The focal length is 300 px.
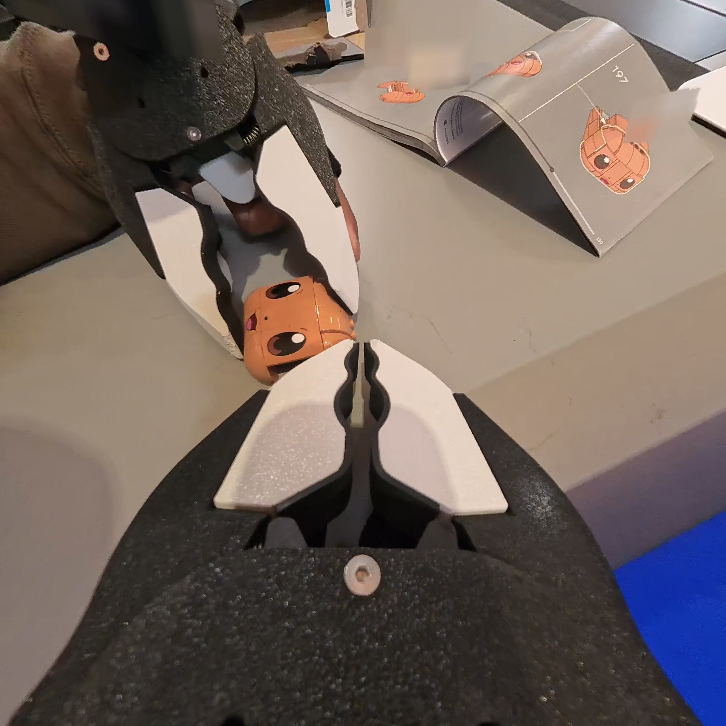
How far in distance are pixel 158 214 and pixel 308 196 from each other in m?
0.073

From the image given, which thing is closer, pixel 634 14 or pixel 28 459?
pixel 28 459

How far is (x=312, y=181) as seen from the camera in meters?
0.146

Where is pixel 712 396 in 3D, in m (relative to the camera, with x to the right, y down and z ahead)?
(0.172, 0.016, 0.150)

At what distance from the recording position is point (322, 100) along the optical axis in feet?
0.977

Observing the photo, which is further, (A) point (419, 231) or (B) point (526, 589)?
(A) point (419, 231)

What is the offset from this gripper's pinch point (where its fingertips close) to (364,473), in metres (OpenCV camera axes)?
(0.001, 0.064, 0.008)

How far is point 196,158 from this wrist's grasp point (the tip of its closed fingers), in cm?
12.1

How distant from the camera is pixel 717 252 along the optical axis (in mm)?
183

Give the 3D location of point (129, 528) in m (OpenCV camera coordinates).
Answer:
(-0.045, 0.032, 0.059)

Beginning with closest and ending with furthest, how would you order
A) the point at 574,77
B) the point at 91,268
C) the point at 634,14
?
the point at 574,77 → the point at 91,268 → the point at 634,14

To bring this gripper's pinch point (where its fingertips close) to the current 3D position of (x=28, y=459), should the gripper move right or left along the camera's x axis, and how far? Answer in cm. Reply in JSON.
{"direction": "left", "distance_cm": 19.1}

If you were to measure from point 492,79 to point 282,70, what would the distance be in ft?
0.480

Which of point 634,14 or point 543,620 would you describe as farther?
point 634,14

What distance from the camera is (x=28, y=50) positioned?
0.558 ft

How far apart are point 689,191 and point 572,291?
0.393ft

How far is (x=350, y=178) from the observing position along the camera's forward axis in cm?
24.8

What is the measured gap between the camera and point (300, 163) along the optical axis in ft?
0.471

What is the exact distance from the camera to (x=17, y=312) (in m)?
0.224

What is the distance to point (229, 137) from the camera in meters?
0.139

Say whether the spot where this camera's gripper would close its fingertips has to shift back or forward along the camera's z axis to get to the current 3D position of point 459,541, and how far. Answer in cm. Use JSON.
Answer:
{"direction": "back", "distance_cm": 8.4}

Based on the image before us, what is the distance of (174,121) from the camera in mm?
133

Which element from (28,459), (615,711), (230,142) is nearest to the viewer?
(615,711)

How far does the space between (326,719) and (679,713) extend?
0.047m

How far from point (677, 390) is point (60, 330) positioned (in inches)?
14.76

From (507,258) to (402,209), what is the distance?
8.5 cm

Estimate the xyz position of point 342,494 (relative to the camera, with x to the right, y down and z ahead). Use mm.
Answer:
(-5, 32, 75)
